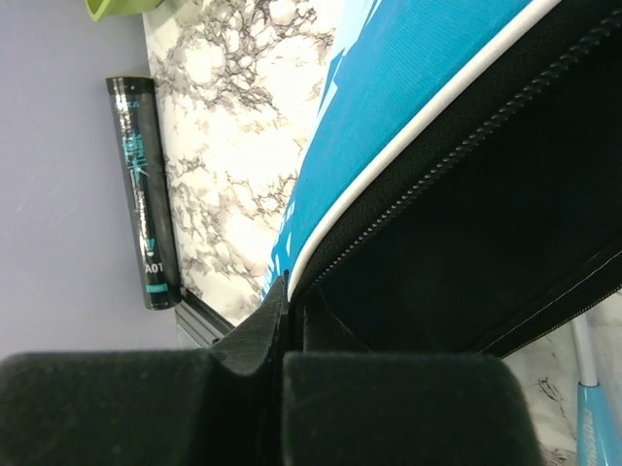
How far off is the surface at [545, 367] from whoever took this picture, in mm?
around 207 mm

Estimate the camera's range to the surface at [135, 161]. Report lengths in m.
around 0.607 m

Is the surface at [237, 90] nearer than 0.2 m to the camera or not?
no

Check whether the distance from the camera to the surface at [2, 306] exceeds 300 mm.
yes

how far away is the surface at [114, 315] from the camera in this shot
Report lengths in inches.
around 27.2 in

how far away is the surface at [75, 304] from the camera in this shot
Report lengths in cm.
around 64.8 cm

